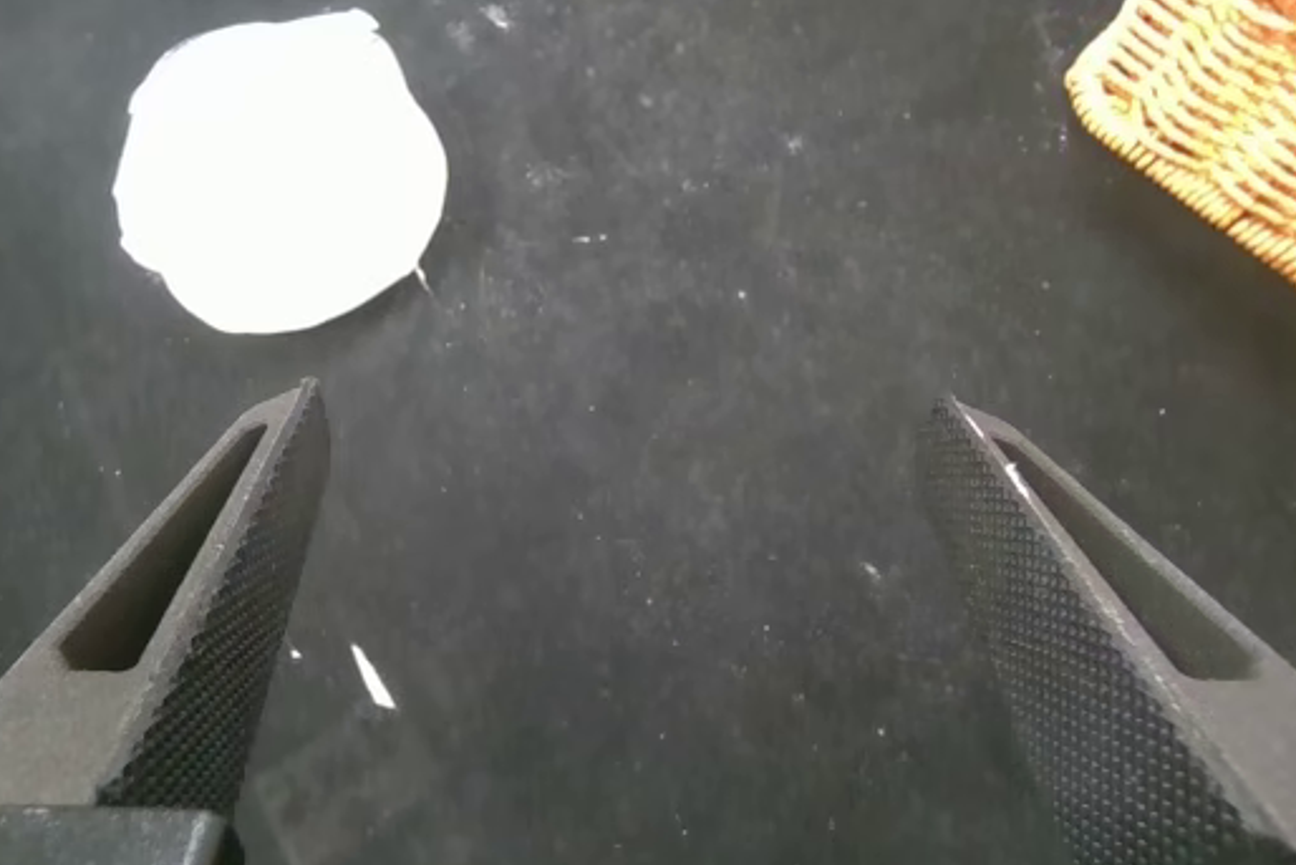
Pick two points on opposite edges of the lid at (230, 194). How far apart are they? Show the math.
True span ≈ 11.4 cm
Opposite edges: (123, 248), (414, 102)
Apparent span = √((414 - 123)² + (248 - 102)²) = 326 px
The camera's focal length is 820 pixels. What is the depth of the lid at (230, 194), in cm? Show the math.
Depth = focal length · true span / apparent span = 820 · 11.4 / 326 = 28.7 cm
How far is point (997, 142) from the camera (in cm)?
25.4
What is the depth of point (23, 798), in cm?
6.6
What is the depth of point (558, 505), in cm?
23.7
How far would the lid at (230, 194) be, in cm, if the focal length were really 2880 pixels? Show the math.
Depth = focal length · true span / apparent span = 2880 · 11.4 / 326 = 100.7 cm
